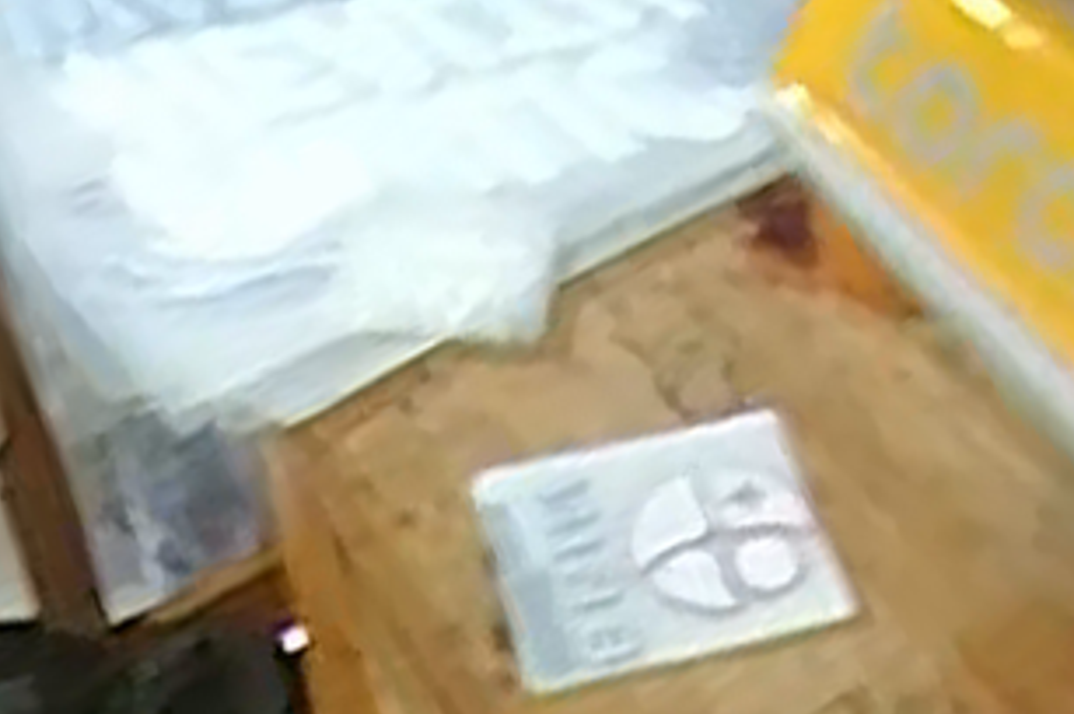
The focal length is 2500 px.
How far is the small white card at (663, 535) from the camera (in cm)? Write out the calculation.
Edges: (495, 588), (815, 510)
Actual size ~ 10.3 cm
Size in the image = sqrt((815 - 495)**2 + (588 - 510)**2) = 329 px
Depth = focal length * actual size / size in the image = 2500 * 10.3 / 329 = 78.3 cm
